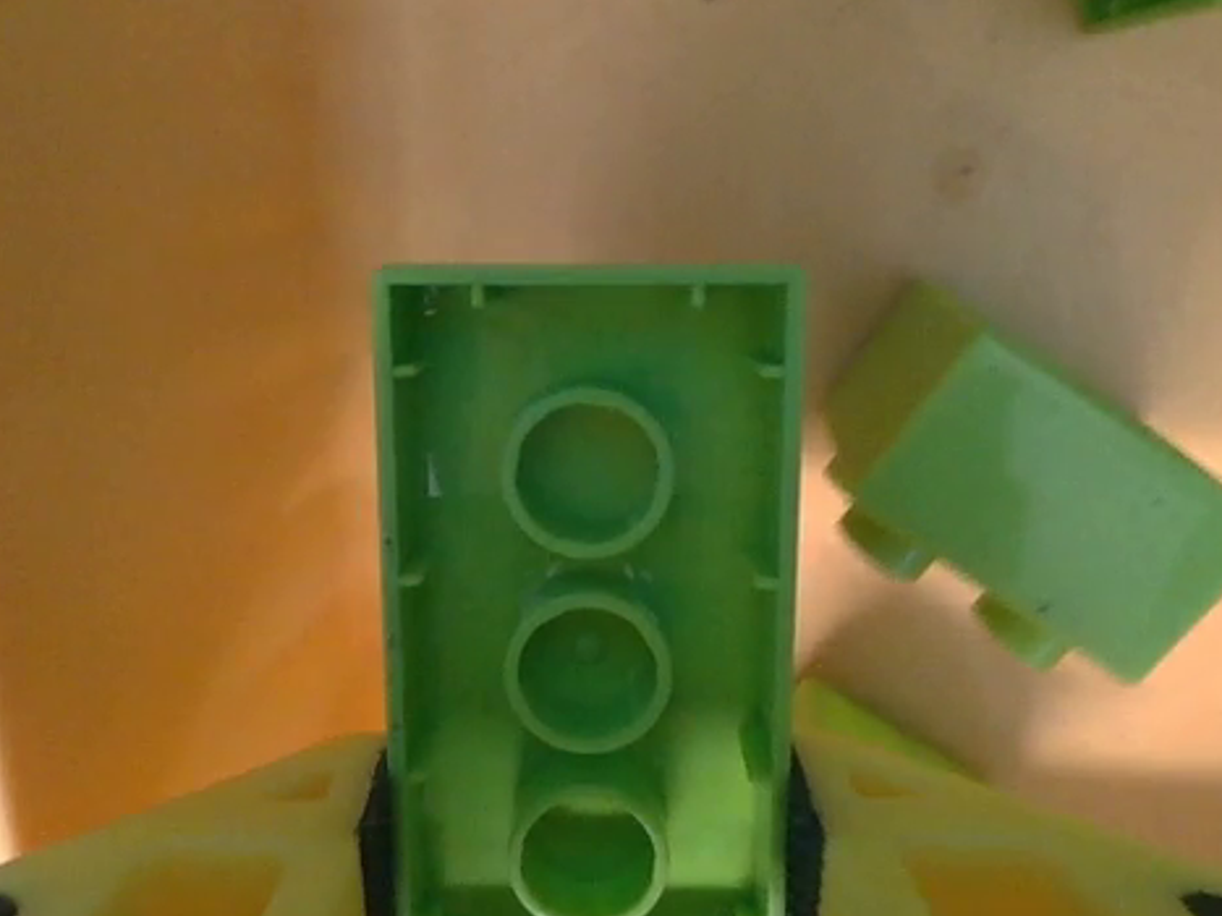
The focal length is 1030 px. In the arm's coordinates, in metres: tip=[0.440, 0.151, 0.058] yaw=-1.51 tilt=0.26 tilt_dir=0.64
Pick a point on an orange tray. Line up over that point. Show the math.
Orange tray: pixel (126, 291)
Spot straight below the gripper: (589, 786)
Error right in the picture ~ -0.038 m
Error up in the picture ~ 0.045 m
Picture right, in the arm's axes = (cos(yaw), sin(yaw)) = (cos(-1.51), sin(-1.51)) = (0.061, -0.998)
Picture up, in the arm's axes = (-sin(yaw), cos(yaw)) = (0.998, 0.061)
Move = error right * picture right + error up * picture up = -0.038 * (0.061, -0.998) + 0.045 * (0.998, 0.061) = (0.043, 0.041) m
Goal = tip + move = (0.440, 0.151) + (0.043, 0.041) = (0.483, 0.192) m
Length of the move = sqrt(0.043**2 + 0.041**2) = 0.059 m
Lined up before moving (within 0.02 m)? 0.059 >= 0.02, so no
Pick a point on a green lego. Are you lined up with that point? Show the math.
Green lego: pixel (590, 553)
Spot straight below the gripper: (589, 786)
Error right in the picture ~ 0.002 m
Error up in the picture ~ 0.026 m
Picture right, in the arm's axes = (cos(yaw), sin(yaw)) = (cos(-1.51), sin(-1.51)) = (0.061, -0.998)
Picture up, in the arm's axes = (-sin(yaw), cos(yaw)) = (0.998, 0.061)
Move = error right * picture right + error up * picture up = 0.002 * (0.061, -0.998) + 0.026 * (0.998, 0.061) = (0.026, 0.000) m
Goal = tip + move = (0.440, 0.151) + (0.026, 0.000) = (0.466, 0.151) m
Length of the move = sqrt(0.026**2 + 0.000**2) = 0.026 m
Lined up (within 0.02 m)? 0.026 >= 0.02, so no
